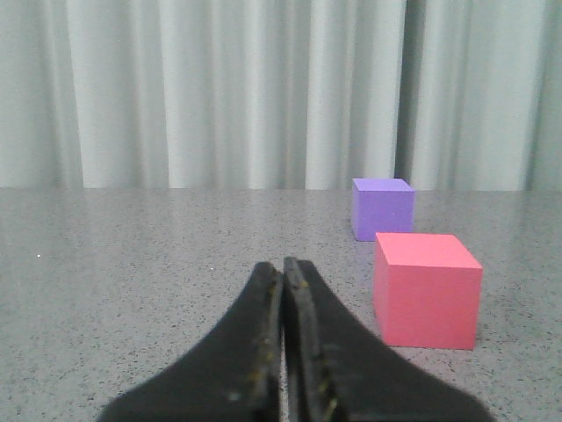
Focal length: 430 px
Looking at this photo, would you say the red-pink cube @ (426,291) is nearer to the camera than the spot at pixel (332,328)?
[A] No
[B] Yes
A
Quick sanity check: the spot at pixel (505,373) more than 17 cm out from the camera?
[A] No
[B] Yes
B
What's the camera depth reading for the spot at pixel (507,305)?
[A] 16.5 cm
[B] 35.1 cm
B
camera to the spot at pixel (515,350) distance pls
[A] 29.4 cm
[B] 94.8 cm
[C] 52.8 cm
A
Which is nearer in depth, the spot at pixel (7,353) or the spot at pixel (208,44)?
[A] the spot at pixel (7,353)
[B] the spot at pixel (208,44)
A
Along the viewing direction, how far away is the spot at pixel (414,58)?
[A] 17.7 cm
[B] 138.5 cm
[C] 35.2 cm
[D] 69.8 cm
D
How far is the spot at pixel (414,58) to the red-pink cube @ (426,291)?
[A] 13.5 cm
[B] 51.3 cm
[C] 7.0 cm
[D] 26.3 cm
B
